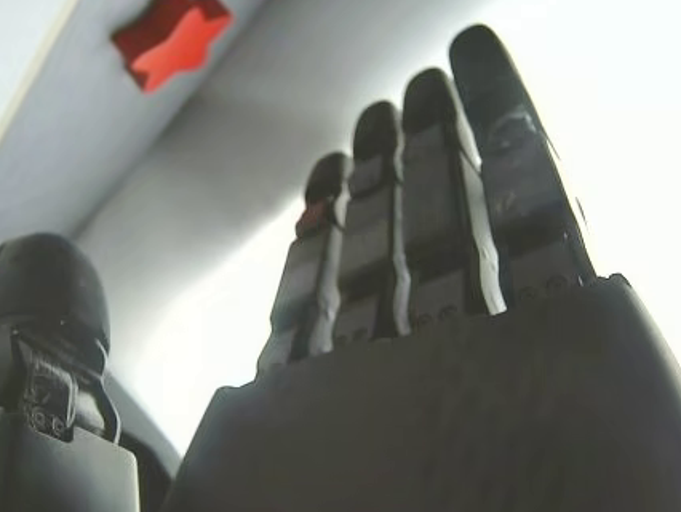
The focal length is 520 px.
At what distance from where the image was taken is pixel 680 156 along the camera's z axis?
0.29 metres

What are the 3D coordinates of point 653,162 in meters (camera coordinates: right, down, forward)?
(0.175, -0.053, 0.301)

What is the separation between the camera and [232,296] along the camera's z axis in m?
0.42

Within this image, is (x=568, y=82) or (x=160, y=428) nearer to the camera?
(x=568, y=82)

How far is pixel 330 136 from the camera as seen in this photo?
13.54 inches

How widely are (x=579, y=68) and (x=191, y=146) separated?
0.26 metres

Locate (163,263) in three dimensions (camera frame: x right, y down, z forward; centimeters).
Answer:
(-14.5, 0.6, 42.7)

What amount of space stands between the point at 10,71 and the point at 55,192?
5.95 inches

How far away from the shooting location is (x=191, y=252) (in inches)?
16.43

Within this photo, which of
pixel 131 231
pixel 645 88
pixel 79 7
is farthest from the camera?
pixel 131 231

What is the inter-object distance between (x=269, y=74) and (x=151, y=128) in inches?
3.63

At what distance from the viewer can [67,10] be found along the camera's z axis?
19.3 centimetres

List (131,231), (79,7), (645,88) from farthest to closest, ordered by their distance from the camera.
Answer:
(131,231) > (645,88) > (79,7)

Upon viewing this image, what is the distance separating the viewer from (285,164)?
14.41 inches

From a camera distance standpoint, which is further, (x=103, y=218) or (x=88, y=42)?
(x=103, y=218)

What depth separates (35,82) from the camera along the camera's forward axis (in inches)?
8.58

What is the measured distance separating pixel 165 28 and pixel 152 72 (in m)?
0.03

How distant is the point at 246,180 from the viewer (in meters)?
0.38

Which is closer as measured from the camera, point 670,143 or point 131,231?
point 670,143

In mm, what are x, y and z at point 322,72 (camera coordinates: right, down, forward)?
(-12, -113, 326)

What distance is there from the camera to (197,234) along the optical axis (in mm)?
411

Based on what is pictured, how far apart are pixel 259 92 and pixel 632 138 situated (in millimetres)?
226
